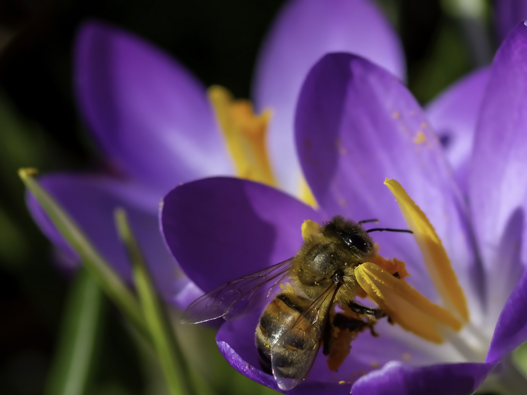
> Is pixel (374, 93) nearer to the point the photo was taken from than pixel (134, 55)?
yes
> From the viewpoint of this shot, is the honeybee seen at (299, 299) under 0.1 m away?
yes
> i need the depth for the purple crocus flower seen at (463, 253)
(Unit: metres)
0.075
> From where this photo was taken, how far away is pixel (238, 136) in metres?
0.090
